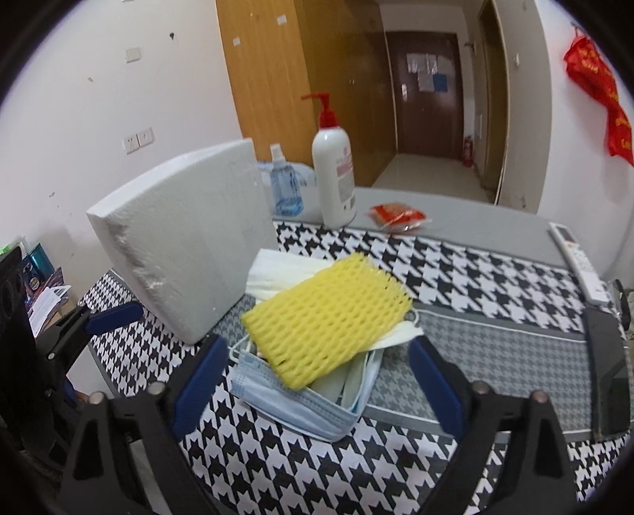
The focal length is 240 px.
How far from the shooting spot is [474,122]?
2.438 meters

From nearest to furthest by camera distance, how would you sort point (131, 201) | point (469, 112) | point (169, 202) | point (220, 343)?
point (220, 343) → point (131, 201) → point (169, 202) → point (469, 112)

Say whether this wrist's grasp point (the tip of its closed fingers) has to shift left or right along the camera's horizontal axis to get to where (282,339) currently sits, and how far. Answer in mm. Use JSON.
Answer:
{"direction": "left", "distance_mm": 23}

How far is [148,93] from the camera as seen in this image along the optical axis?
0.780 meters

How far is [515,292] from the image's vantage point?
0.686 feet

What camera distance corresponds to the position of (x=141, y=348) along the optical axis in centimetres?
23.1

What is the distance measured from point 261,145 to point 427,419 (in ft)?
5.626

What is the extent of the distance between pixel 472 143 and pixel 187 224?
12.154 feet

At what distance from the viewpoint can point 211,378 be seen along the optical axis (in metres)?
0.087

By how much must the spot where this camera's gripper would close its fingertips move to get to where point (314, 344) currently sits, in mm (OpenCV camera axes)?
(-3, 9, 15)

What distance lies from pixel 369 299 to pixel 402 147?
12.640 feet

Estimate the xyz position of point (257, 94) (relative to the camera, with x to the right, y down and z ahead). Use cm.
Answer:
(-38.2, -112.3, 122.3)

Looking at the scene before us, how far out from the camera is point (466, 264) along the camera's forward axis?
0.260 meters

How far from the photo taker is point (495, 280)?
23.0 centimetres

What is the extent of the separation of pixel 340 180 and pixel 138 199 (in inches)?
9.91

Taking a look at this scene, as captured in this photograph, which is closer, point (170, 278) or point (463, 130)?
point (170, 278)

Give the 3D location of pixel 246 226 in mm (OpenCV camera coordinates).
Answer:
(-78, -47, 256)

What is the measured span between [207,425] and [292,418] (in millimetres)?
84

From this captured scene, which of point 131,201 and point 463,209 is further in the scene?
point 463,209

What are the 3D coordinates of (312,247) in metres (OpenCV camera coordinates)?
(-0.007, -0.031, 0.335)

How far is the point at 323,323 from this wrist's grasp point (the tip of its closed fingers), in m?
0.026

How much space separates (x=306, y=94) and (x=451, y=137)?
109.96 inches

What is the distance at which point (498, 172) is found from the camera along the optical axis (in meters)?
1.876

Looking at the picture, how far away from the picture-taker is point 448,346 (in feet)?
0.609

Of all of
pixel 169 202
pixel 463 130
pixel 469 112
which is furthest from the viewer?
pixel 463 130

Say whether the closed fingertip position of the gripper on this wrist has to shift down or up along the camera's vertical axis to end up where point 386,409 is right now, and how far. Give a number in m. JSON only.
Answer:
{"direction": "down", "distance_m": 0.069}

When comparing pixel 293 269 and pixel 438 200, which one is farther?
pixel 438 200
